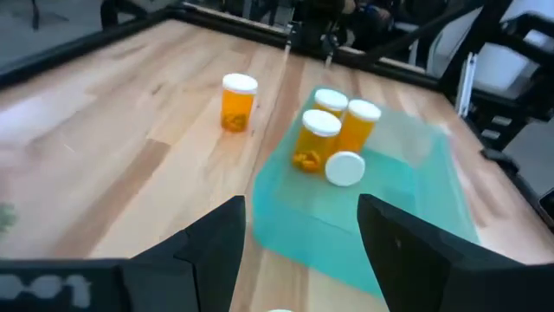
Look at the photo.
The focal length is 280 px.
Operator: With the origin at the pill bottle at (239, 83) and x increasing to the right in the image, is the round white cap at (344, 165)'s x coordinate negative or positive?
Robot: positive
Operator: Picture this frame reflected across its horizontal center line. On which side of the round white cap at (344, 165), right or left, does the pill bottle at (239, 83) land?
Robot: left
